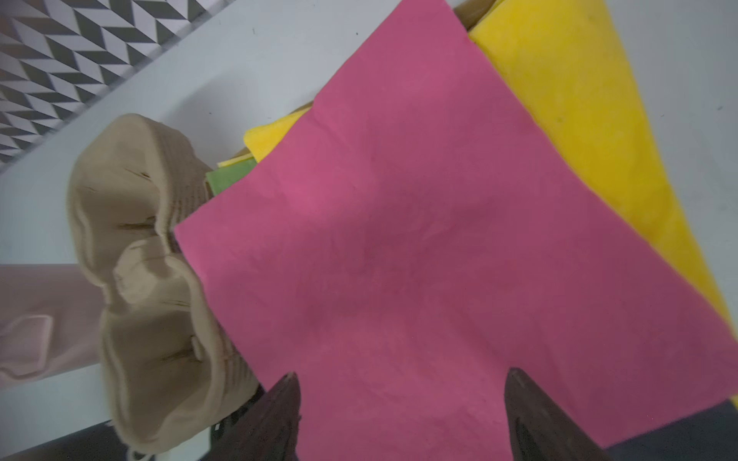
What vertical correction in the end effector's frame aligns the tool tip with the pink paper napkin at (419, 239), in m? In the gripper frame, the vertical correction needed to align with the pink paper napkin at (419, 239) is 0.029m up.
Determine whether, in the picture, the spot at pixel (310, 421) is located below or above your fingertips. The spot at pixel (310, 421) appears below the fingertips in the picture.
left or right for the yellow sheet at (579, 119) To line up with the yellow sheet at (579, 119), the gripper must shift right.
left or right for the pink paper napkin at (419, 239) To line up with the pink paper napkin at (419, 239), the gripper must shift right.
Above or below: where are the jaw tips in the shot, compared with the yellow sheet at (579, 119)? The jaw tips appear below the yellow sheet at (579, 119) in the shot.
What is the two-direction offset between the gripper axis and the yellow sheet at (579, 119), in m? In the tool frame, pointing the fingers straight at the yellow sheet at (579, 119) calls for a shift of 0.084m right and 0.081m up.
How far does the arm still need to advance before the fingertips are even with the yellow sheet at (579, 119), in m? The axial distance from the jaws to the yellow sheet at (579, 119) is 0.062m.
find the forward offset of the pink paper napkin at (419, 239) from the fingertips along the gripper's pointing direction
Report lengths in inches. To be level with the pink paper napkin at (419, 239), the gripper must still advance 2.2in.
